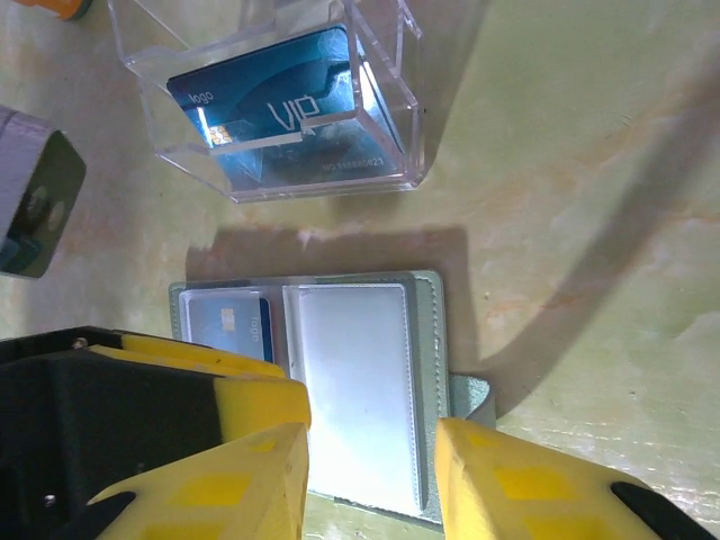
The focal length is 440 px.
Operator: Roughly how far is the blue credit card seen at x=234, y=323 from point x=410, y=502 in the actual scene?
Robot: 4 inches
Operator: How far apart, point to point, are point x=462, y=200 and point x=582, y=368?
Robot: 3 inches
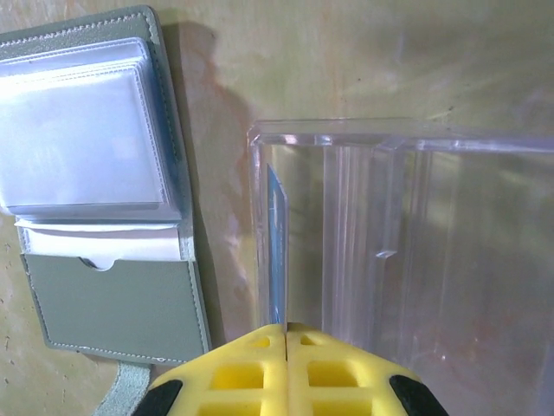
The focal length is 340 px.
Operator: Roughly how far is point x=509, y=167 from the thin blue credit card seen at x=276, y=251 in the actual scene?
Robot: 3 inches
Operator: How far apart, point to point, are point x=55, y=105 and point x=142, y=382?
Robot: 6 inches
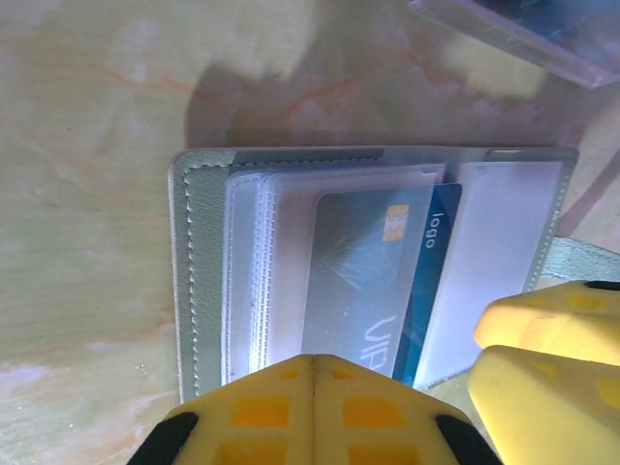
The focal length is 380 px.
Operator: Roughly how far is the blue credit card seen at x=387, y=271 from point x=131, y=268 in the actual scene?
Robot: 3 inches
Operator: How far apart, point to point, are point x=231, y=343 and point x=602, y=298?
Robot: 4 inches
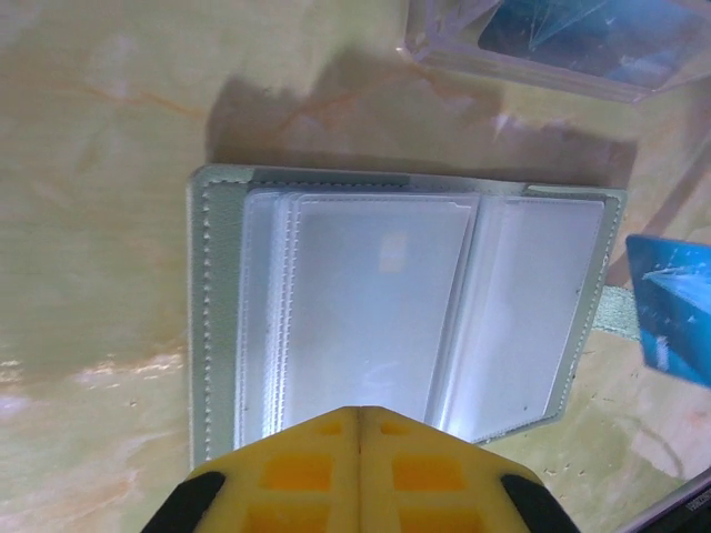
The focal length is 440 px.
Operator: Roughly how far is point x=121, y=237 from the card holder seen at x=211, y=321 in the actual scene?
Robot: 1 inch
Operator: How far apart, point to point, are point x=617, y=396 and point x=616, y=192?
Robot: 5 inches
